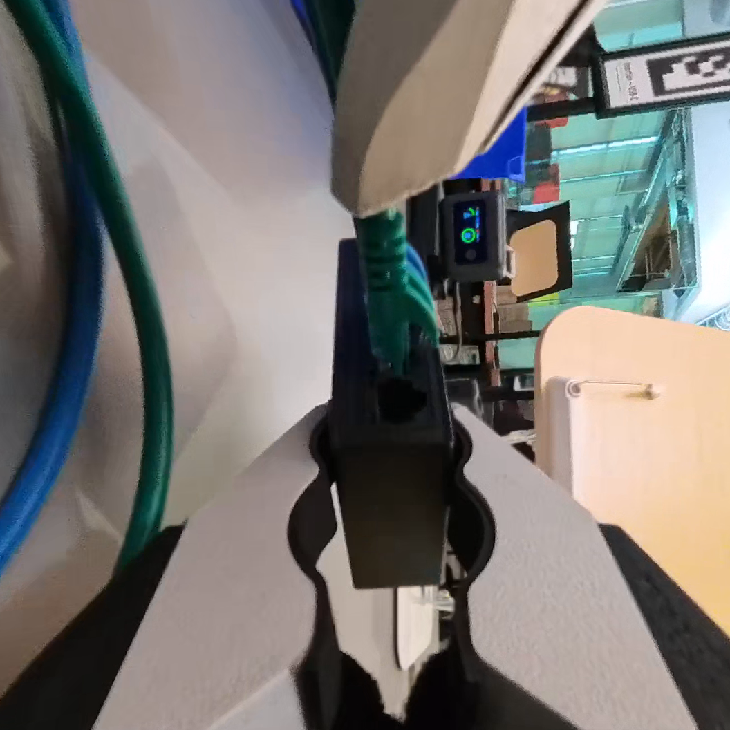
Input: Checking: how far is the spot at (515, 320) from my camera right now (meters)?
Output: 4.662
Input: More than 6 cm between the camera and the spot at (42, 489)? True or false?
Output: true
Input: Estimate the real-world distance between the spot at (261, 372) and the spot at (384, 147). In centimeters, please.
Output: 14.3
